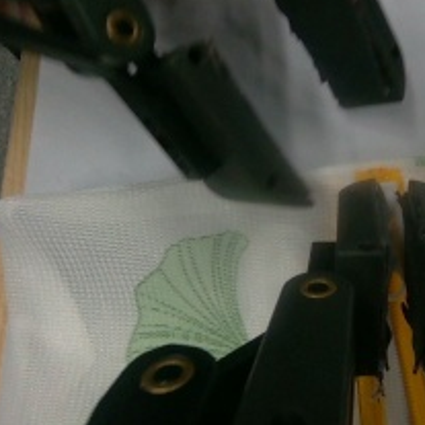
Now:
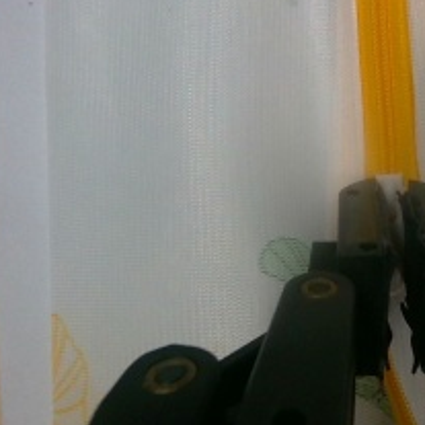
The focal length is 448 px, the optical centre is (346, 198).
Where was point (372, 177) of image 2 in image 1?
moved
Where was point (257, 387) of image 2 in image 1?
on the gripper
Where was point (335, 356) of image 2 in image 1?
on the gripper
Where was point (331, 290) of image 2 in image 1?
on the gripper
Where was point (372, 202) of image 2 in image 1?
on the gripper
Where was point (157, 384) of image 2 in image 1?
on the gripper
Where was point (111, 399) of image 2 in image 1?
on the gripper
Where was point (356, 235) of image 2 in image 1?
on the gripper
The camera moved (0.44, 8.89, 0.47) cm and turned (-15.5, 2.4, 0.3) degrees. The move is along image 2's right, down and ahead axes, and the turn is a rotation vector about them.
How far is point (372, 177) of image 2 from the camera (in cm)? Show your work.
Match in image 1: it moved, so can't triangulate
Estimated depth: about 10.8 cm
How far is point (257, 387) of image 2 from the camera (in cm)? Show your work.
Match in image 1: it moves with the camera, so can't triangulate
Estimated depth: about 5.4 cm
